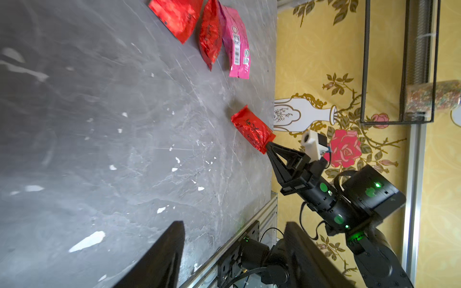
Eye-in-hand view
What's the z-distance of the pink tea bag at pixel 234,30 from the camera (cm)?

30.3 centimeters

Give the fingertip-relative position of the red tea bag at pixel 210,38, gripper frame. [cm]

Left: 3.2 centimeters, then up: 10.7 centimeters, then forward: 22.3 centimeters

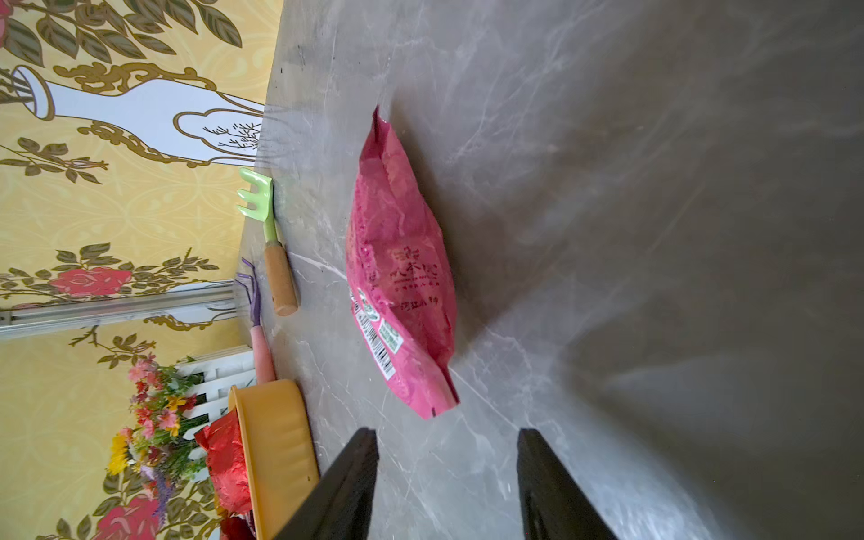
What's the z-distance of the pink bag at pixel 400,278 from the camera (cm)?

11.2 centimeters

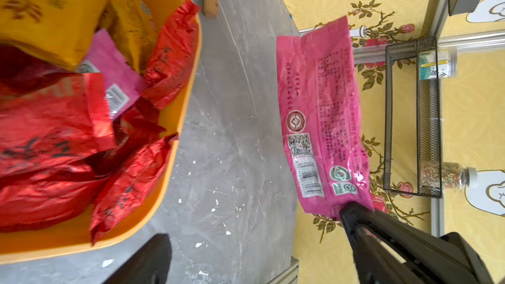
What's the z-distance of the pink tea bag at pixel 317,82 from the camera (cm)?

15.0 centimeters

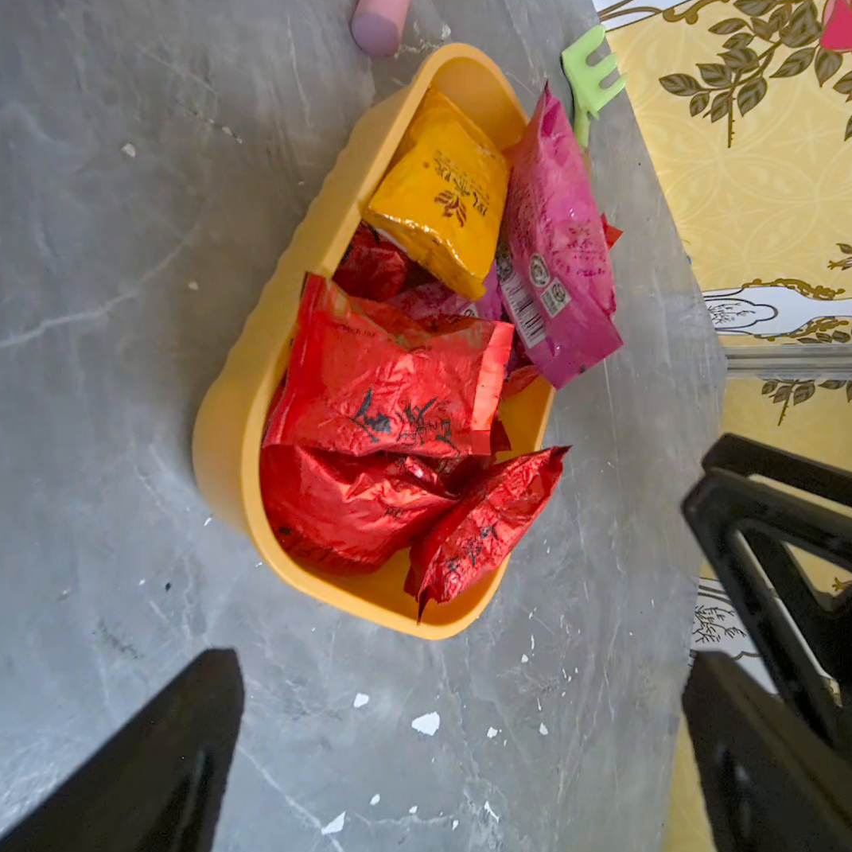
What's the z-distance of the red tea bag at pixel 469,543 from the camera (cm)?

22.6 centimeters

